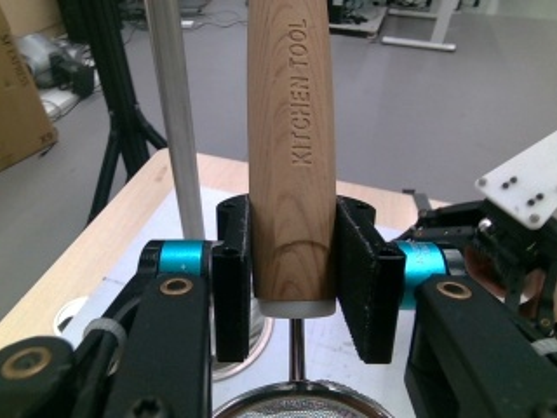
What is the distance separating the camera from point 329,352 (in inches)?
15.39

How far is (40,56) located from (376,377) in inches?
90.61

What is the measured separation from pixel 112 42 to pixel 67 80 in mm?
1114

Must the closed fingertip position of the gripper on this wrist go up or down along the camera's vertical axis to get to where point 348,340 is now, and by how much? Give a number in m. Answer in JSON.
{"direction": "down", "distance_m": 0.131}

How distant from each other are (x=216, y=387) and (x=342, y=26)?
2.97 metres

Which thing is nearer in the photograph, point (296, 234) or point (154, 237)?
point (296, 234)

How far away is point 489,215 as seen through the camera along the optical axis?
325mm

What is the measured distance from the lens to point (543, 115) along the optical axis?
2.08 m

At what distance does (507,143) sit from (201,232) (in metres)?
1.95

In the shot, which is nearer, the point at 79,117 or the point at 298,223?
the point at 298,223

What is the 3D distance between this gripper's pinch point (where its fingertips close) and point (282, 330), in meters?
0.32

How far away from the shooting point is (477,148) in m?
1.81

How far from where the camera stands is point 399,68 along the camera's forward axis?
2.47 metres

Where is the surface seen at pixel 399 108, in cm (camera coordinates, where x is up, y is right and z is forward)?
(53.9, 64.8, 207.4)

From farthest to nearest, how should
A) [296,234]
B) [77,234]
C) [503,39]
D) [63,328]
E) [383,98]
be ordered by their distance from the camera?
1. [503,39]
2. [383,98]
3. [77,234]
4. [63,328]
5. [296,234]

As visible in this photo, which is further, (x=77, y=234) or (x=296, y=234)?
(x=77, y=234)

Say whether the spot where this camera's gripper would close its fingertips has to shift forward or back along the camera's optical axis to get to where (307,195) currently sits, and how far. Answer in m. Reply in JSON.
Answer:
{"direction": "back", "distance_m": 0.022}

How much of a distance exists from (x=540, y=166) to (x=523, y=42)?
10.818 ft

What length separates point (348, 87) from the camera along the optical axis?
7.324 feet

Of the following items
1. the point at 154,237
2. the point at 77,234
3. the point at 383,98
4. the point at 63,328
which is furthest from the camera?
the point at 383,98

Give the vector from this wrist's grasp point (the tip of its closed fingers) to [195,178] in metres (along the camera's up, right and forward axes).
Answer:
(0.030, -0.065, 0.166)

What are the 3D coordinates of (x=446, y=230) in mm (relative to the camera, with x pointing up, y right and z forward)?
(-20, 152, 353)

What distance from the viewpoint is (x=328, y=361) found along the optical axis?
38.4 cm

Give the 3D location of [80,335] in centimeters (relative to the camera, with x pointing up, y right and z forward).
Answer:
(-13.4, -20.9, 38.6)

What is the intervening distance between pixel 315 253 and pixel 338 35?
3.12m

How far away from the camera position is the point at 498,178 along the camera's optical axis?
0.984ft

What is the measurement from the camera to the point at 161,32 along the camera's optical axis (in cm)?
21.3
